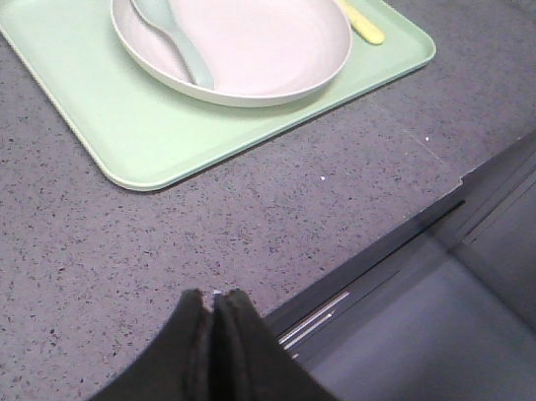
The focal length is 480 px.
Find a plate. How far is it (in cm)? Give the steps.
Location: (271, 51)
Opposite edges: (129, 53), (349, 53)
Size in the image = 349 - 129 = 220 px
True size ~ 19.5 cm
Distance = focal length * true size / size in the image = 480 * 19.5 / 220 = 42.5 cm
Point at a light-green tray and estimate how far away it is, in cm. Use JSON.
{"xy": [148, 135], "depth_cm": 38.4}
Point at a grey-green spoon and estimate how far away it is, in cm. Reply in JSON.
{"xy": [196, 66], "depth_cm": 41.5}
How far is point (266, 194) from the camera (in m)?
0.371
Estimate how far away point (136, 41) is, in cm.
43.9
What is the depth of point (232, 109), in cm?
41.4
